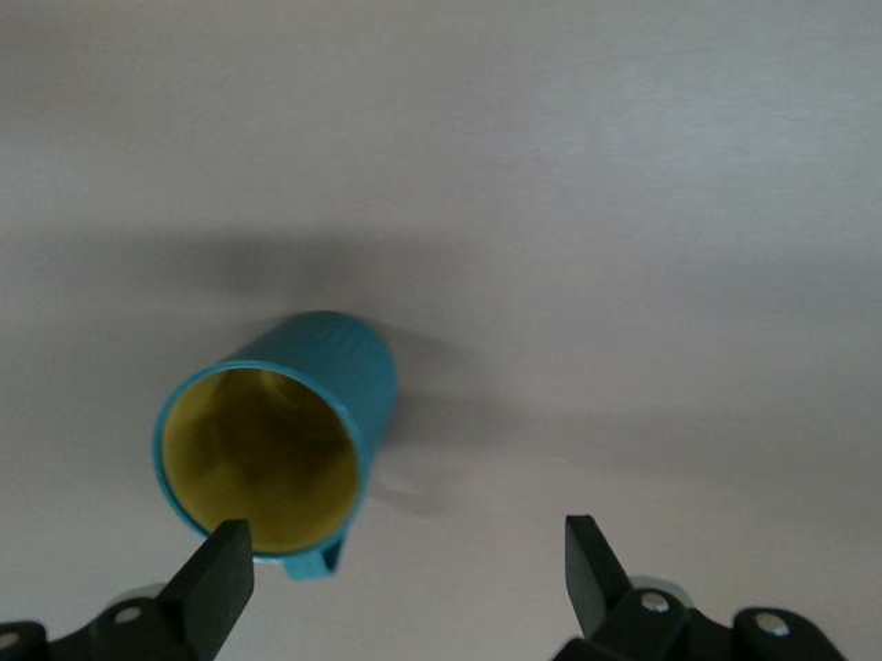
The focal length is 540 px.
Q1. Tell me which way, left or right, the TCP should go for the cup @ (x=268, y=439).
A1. left

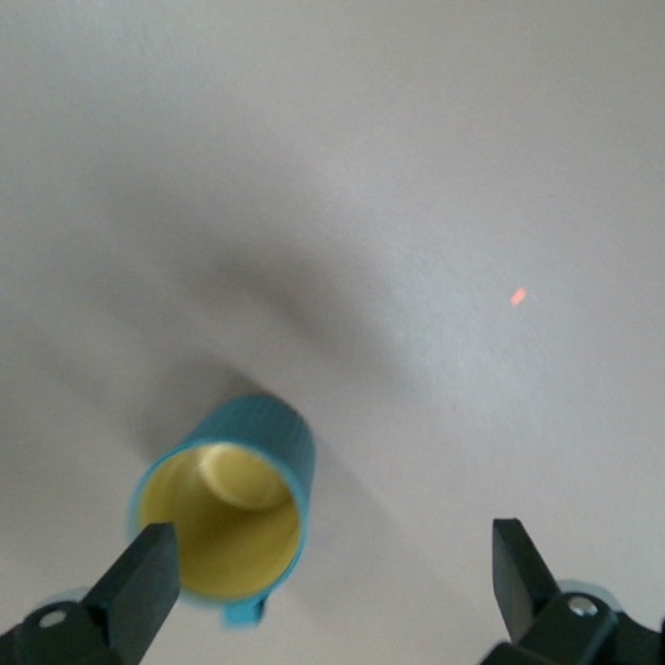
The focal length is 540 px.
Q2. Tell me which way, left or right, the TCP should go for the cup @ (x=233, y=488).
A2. left

